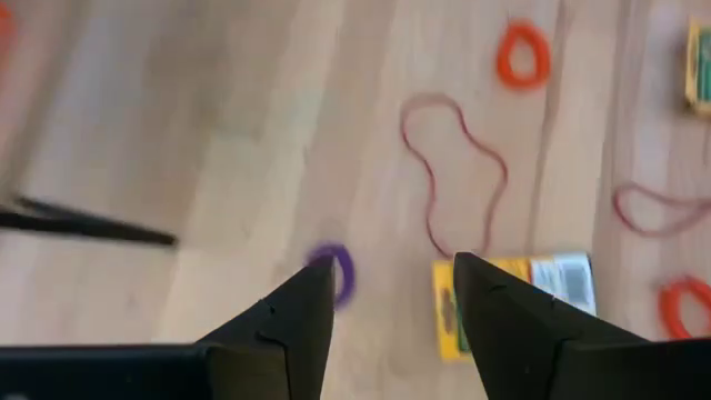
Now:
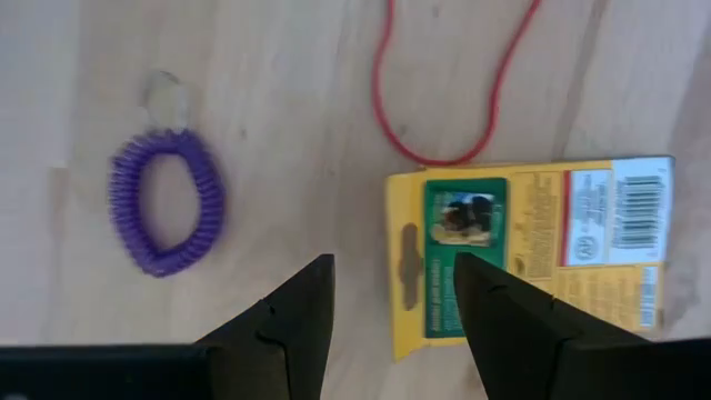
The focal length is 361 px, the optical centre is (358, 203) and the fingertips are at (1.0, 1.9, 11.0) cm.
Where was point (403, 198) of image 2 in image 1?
[442, 273]
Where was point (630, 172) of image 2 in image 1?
[564, 261]
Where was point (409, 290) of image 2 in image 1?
[447, 322]
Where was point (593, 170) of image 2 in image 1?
[542, 260]
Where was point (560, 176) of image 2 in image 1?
[524, 262]
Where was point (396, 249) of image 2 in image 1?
[439, 301]
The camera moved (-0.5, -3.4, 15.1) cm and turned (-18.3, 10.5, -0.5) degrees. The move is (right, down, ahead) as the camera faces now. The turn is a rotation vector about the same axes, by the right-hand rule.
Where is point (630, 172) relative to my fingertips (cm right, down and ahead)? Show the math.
Same point in image 1: (564, 261)
Lens distortion: small
With the camera's turn undone = (564, 261) rotated by (18.3, -10.5, 0.5) degrees = (483, 146)
Shift in x = 483 - 630 = -147 px
Pixels from centre = 483 - 358 = 125 px
Depth = (focal length · move right - pixels from centre · move ahead) / shift = (361 · (-0.5) - 125 · 15.1) / (-147) = (-180.5 - 1887.5) / (-147) = -2068 / (-147) = 14.1 cm
Right of the camera ≈ 10.8 cm
Down from the camera ≈ -1.2 cm
Offset = (right, down, depth) - fingertips = (10.8, -1.2, 14.1) - (1.0, 1.9, 11.0) = (9.8, -3.1, 3.1) cm
Between the fingers? no
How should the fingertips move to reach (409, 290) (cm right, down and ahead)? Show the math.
Same point in image 1: (447, 322)
Lens distortion: small
With the camera's turn undone = (447, 322) rotated by (18.3, -10.5, 0.5) degrees = (375, 201)
Shift in y = 201 - 290 = -89 px
Pixels from centre = 201 - 203 = -2 px
Depth = (focal length · move down - pixels from centre · move ahead) / shift = (361 · (-3.4) - (-2) · 15.1) / (-89) = (-1227.4 - (-30.2)) / (-89) = -1197.2 / (-89) = 13.5 cm
Right of the camera = (x - centre x) · depth / focal length = (409 - 358) · 13.5 / 361 = 1.9 cm
Down from the camera = (y - centre y) · depth / focal length = (290 - 203) · 13.5 / 361 = 3.3 cm
Offset = (right, down, depth) - fingertips = (1.9, 3.3, 13.5) - (1.0, 1.9, 11.0) = (0.9, 1.4, 2.5) cm
Between the fingers? no
